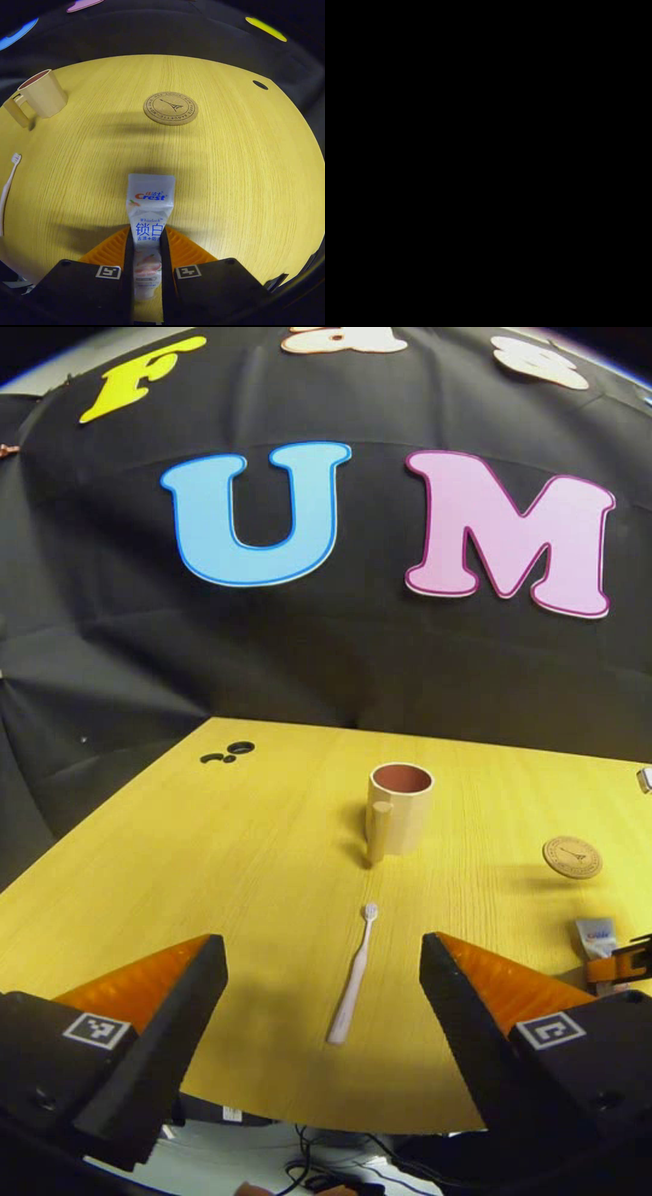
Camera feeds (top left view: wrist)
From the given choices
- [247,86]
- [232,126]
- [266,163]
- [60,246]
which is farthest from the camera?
[247,86]

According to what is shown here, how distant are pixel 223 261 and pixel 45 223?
0.201 m

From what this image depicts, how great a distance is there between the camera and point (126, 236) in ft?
0.369

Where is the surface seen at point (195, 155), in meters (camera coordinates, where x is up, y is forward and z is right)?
(0.010, 0.184, 0.043)

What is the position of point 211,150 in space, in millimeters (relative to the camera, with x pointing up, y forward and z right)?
(19, 190, 67)

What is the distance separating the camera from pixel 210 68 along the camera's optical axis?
1.101 feet

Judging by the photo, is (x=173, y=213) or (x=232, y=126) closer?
(x=173, y=213)

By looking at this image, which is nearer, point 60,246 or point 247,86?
point 60,246

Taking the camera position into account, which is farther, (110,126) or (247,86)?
(247,86)

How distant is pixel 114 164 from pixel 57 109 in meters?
0.192

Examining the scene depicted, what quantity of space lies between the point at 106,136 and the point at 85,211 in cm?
11.7

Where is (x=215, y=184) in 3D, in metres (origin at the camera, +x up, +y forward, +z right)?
(-0.030, 0.167, 0.065)

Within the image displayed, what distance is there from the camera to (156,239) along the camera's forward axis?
11.0cm

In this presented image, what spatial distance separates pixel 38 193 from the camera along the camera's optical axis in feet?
0.473

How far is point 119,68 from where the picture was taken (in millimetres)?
311

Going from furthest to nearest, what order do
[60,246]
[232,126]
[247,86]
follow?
1. [247,86]
2. [232,126]
3. [60,246]

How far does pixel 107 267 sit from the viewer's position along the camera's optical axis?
0.058 metres

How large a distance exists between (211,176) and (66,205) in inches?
7.21

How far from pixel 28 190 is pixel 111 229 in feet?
0.489

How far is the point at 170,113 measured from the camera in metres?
0.218

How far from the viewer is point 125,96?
23.9cm

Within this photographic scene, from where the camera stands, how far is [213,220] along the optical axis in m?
0.146

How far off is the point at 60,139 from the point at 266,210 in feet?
1.073
